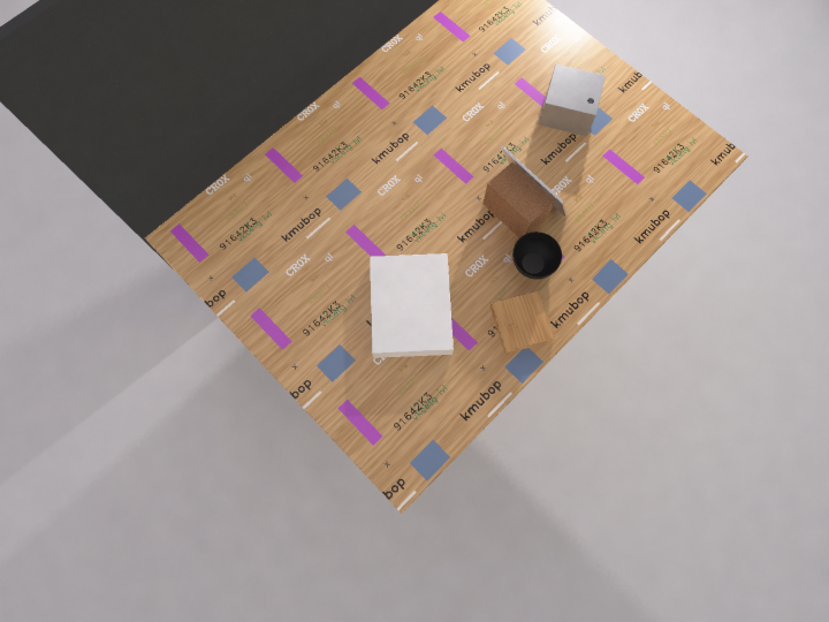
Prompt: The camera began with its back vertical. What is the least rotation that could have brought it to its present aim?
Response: 73°.

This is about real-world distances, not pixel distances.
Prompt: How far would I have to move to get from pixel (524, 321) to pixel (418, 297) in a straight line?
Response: 20.2 cm.

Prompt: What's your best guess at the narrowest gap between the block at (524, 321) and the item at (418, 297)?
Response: 7.7 cm.

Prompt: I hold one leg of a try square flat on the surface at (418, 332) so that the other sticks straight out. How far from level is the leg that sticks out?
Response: 90°.

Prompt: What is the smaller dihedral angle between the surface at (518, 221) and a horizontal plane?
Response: 89°.

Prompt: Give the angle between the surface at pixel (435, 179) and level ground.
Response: 0°.

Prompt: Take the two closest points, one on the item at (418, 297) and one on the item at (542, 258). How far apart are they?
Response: 12.2 cm.

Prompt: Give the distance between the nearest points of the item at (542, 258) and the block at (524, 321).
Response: 2.1 cm.

